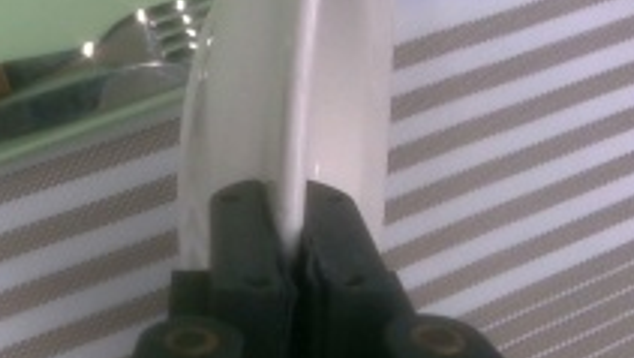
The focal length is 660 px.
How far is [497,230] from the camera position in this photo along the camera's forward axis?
351 mm

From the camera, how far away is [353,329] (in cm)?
7.8

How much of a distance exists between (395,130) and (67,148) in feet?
0.509

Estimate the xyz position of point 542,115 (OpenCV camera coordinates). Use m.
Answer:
(0.114, -0.032, 0.359)

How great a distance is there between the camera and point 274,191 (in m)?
0.095

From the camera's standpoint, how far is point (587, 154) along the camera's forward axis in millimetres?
371

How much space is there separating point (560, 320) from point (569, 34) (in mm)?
150

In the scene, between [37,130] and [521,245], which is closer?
[37,130]

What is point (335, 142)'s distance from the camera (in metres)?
0.205

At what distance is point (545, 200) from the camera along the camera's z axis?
1.188ft

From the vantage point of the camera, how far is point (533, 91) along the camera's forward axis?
0.356 meters

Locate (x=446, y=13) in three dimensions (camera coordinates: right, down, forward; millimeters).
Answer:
(61, -81, 334)

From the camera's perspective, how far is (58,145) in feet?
0.847

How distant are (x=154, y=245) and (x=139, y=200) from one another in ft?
0.069

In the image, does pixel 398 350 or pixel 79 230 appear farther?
pixel 79 230

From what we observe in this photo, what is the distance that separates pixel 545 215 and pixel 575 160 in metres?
0.033

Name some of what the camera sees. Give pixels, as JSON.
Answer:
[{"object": "plate", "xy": [286, 100]}]
